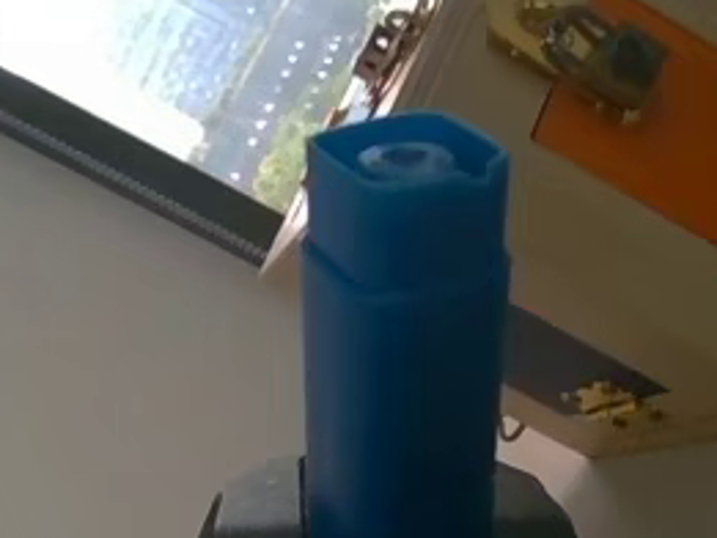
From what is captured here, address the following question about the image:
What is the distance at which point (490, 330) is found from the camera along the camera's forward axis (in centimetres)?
6.5

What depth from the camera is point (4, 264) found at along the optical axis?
0.636 meters

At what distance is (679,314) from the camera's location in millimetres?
261

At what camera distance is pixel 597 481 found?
34.6cm

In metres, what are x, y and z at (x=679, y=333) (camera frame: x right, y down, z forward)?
(0.075, 0.016, 0.262)

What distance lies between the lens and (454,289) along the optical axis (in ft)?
0.204

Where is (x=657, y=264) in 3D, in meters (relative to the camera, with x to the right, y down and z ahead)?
(0.069, 0.000, 0.261)

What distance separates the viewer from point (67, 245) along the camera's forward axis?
2.118 ft

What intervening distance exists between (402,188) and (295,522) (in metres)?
0.028

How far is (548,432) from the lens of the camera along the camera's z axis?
13.90 inches

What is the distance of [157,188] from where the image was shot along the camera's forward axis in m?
0.686

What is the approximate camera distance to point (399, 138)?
0.223 feet

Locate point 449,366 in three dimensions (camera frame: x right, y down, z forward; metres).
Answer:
(0.005, 0.006, 0.063)

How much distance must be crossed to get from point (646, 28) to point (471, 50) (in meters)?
0.044
